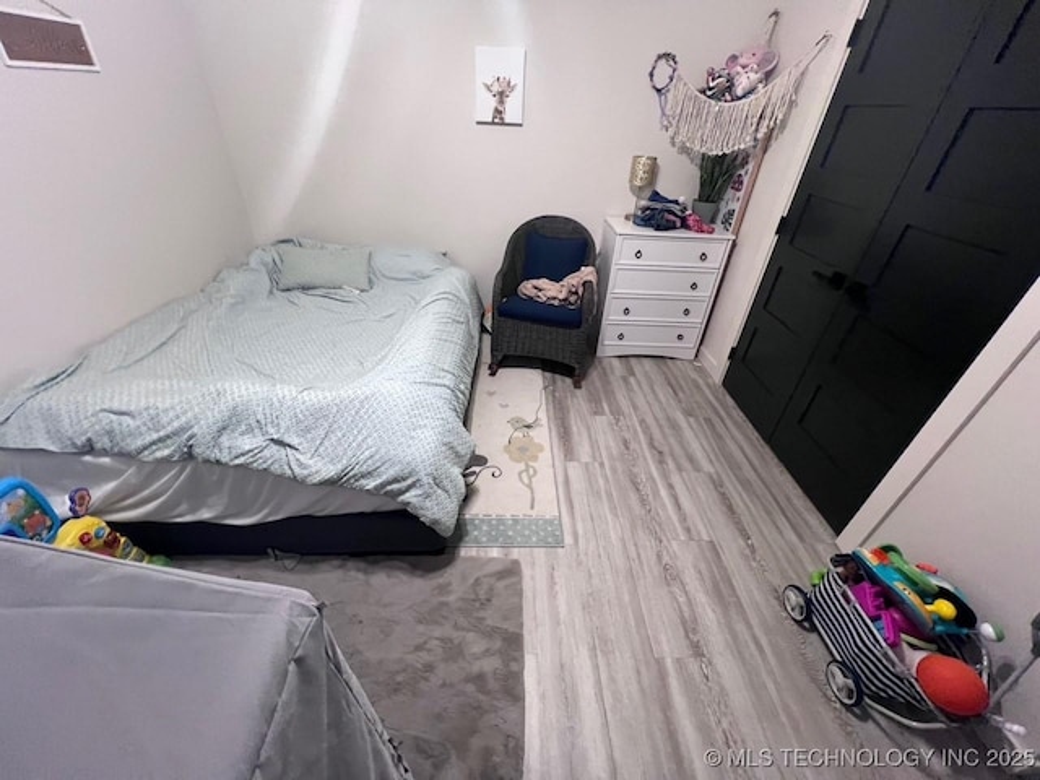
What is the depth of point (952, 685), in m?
1.05
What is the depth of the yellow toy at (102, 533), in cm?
125.6
